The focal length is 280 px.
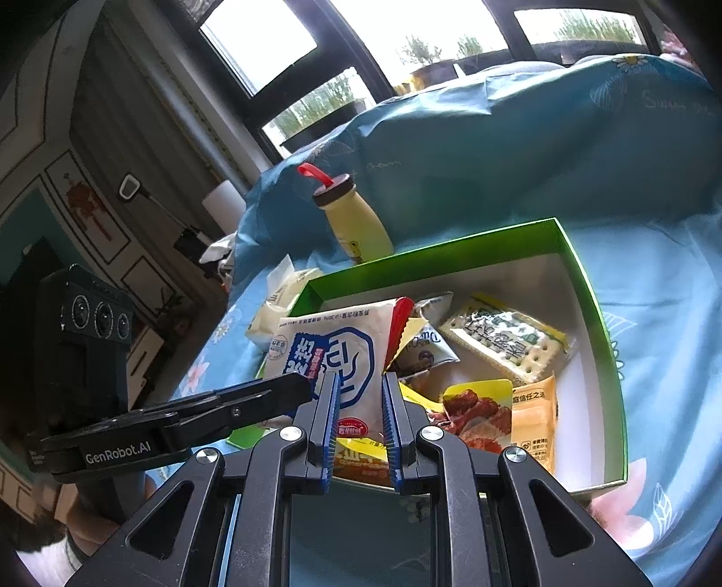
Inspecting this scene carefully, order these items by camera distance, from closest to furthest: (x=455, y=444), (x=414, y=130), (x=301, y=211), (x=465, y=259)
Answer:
1. (x=455, y=444)
2. (x=465, y=259)
3. (x=414, y=130)
4. (x=301, y=211)

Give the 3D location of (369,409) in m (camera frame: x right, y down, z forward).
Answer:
(0.005, 0.043, 0.115)

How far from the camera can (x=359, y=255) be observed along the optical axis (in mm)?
394

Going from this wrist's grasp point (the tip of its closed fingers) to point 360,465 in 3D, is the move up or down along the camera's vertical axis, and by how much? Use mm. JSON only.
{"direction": "down", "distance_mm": 62}

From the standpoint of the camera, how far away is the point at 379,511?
166 mm

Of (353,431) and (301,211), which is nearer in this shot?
(353,431)

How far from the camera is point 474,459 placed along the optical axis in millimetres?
67

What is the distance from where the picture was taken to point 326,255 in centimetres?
50.5

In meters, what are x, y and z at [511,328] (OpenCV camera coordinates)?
(0.121, 0.016, 0.197)

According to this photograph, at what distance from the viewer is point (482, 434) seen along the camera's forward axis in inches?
5.24

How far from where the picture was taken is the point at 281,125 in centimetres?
113.1

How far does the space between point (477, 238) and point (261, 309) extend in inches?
10.97

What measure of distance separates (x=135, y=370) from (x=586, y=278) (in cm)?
241.1

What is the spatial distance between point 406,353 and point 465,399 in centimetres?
6.9

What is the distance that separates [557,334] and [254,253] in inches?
27.22

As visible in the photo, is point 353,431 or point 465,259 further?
point 465,259

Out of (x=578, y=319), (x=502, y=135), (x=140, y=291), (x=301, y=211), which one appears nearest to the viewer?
(x=578, y=319)

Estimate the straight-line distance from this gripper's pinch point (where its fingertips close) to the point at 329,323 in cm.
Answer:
3.7

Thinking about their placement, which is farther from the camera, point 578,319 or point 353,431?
point 578,319

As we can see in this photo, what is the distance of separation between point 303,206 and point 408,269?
0.381 m

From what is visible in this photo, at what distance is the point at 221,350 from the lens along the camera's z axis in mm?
470

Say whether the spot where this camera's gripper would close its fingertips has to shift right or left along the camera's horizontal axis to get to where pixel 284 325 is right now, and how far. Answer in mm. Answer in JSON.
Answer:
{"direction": "left", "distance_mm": 45}

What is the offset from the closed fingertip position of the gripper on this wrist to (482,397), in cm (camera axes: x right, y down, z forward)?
(6.8, 1.3, 1.0)

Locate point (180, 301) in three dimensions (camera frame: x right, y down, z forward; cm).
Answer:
(-160.9, -6.2, 215.1)

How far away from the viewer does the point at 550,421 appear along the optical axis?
12.6 cm

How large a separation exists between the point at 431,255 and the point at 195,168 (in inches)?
55.04

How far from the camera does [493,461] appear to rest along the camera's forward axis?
66 millimetres
